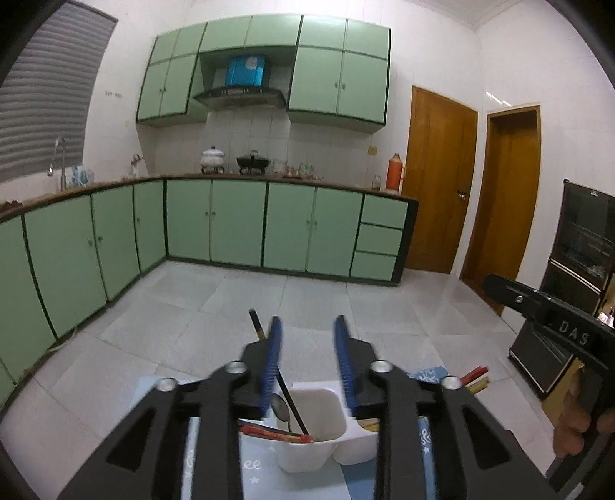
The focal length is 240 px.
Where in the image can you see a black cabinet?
(576, 277)

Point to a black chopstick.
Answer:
(261,331)

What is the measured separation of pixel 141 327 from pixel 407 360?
1.507 meters

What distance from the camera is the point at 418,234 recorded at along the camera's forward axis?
7.704ft

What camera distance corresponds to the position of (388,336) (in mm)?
1330

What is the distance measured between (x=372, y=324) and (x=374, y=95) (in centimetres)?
173.1

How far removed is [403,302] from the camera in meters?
1.732

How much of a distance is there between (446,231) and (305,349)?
2120 millimetres

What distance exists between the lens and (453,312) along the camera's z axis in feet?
5.379

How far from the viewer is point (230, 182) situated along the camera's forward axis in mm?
1689

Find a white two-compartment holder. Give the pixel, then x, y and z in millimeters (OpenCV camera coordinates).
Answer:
[303,457], at (-4, 211, 189)

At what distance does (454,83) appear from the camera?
1.680 m

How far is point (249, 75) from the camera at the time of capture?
155.0 centimetres

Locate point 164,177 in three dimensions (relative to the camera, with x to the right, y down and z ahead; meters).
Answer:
(-1.223, -0.719, 1.655)

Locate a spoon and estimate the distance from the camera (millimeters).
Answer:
(283, 407), 207 millimeters

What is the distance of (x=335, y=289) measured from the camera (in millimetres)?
1839

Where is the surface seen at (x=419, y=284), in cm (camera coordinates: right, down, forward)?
(108.8, 21.8, 210.9)

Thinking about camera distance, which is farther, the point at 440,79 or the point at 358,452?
the point at 440,79

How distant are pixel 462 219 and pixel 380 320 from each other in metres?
1.747

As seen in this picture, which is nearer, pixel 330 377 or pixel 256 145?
pixel 330 377

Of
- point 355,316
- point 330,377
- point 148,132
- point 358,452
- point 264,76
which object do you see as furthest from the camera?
point 148,132
